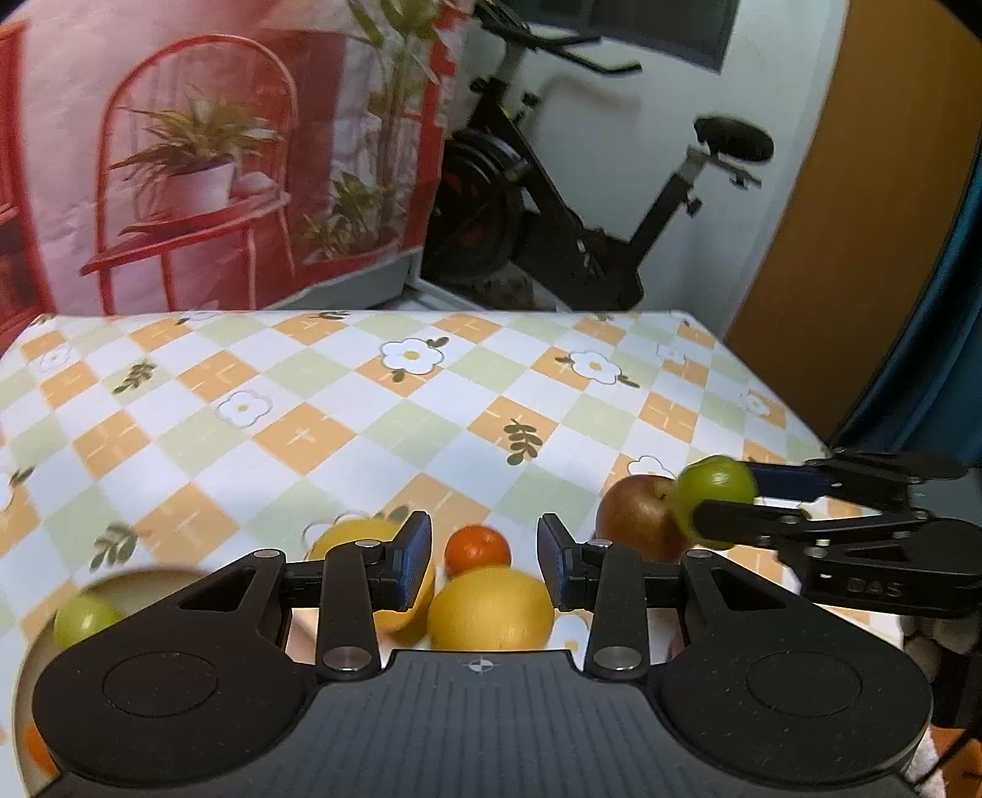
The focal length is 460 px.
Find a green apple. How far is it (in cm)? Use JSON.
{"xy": [712, 491], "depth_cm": 19.7}
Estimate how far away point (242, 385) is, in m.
0.340
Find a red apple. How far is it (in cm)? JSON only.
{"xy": [636, 513], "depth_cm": 24.7}
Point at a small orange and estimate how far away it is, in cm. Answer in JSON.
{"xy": [477, 548], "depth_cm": 24.2}
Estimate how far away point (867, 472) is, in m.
0.168
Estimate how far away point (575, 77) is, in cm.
116.4
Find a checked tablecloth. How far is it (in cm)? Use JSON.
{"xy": [307, 393], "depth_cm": 34.9}
